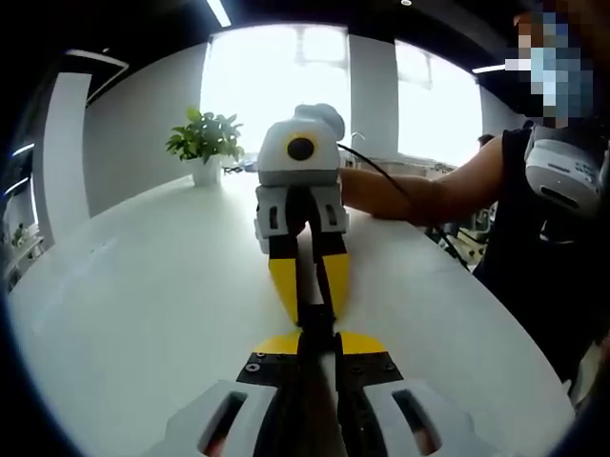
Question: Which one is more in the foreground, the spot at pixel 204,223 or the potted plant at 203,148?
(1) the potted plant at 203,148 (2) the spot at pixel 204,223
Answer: (2) the spot at pixel 204,223

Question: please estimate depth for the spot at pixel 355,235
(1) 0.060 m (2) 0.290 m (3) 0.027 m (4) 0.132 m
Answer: (2) 0.290 m

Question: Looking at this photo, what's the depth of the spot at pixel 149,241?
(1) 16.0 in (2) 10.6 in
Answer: (2) 10.6 in

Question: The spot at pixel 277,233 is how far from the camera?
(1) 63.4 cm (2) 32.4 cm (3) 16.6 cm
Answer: (3) 16.6 cm

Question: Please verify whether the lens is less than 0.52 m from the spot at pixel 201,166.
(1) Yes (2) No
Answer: (2) No

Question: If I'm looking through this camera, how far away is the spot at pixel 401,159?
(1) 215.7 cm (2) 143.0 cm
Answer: (1) 215.7 cm

